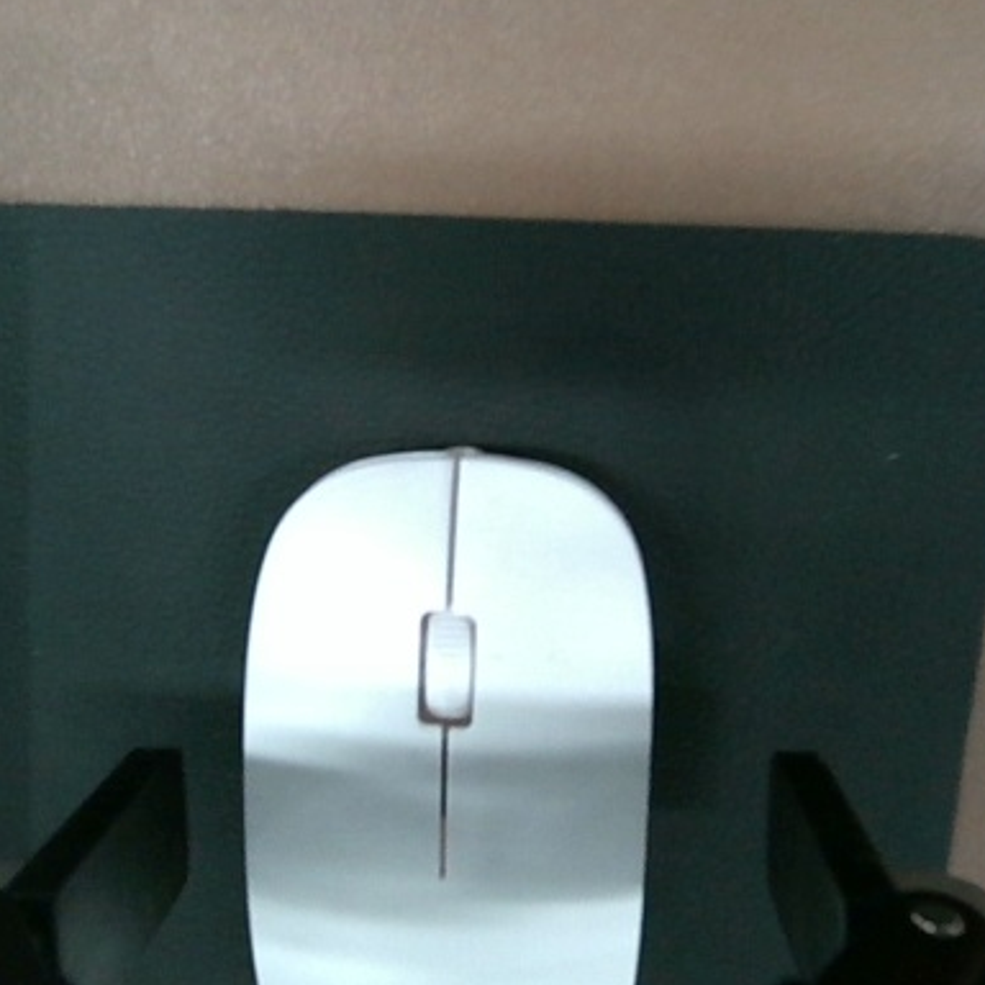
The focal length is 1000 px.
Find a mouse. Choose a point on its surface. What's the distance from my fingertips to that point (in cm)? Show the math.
Where the fingertips would meet: at (476, 807), depth ≈ 16.4 cm
Mouse: at (455, 688), depth ≈ 14.0 cm
Forward = object depth - fingertip depth = 14.0 - 16.4 = -2.4 cm
Right of the fingertips ≈ -0.1 cm
Down from the fingertips ≈ -2.6 cm
Distance = sqrt(forward^2 + right^2 + down^2) = sqrt((-2.4)^2 + (-0.1)^2 + (-2.6)^2) = 3.5 cm
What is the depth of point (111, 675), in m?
0.16
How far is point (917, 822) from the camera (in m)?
0.16
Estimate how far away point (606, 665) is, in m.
0.14
